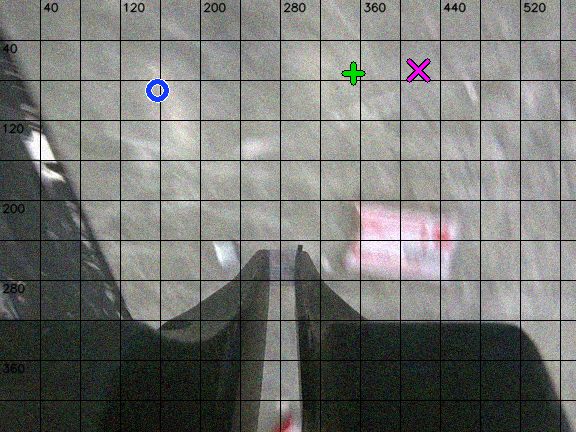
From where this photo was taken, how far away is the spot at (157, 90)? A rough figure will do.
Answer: 212 millimeters, roughly.
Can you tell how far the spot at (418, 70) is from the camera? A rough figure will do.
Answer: About 216 millimeters.
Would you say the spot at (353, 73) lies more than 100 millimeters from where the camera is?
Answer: Yes.
